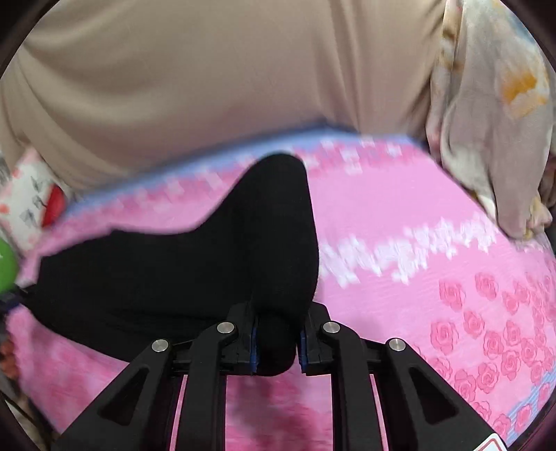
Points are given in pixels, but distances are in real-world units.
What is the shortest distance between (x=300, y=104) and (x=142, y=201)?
39.6cm

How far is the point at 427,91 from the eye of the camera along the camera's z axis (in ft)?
1.058

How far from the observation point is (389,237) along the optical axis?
0.212m

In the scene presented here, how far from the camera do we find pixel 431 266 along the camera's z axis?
6.89 inches

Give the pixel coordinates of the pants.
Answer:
(195, 271)

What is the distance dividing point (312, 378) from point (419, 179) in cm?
32.0

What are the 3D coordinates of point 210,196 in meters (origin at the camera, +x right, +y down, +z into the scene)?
(-0.113, -0.060, 0.335)

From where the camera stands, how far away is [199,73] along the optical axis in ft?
0.994

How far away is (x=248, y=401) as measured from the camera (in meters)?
0.117

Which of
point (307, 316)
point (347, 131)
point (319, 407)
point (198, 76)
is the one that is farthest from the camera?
point (347, 131)

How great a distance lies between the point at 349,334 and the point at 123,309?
0.708ft

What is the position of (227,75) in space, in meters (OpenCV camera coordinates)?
(-0.099, -0.300, 0.318)

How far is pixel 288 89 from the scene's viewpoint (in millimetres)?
367

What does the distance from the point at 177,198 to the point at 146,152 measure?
0.791 feet

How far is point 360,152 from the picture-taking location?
0.371 metres

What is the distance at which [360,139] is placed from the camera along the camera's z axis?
415mm

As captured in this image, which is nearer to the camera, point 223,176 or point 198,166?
point 223,176

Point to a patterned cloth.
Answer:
[487,132]

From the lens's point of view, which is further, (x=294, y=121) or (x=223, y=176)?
(x=294, y=121)
